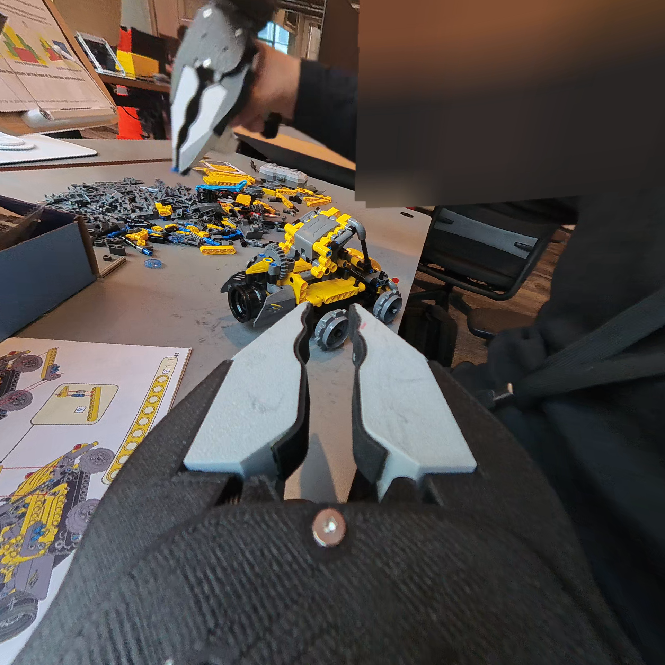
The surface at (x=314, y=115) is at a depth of 350 mm.
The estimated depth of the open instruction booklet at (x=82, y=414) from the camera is 160 mm.
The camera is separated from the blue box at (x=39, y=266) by 196 mm.
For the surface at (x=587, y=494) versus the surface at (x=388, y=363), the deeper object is the surface at (x=587, y=494).
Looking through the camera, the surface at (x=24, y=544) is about 109 mm away.
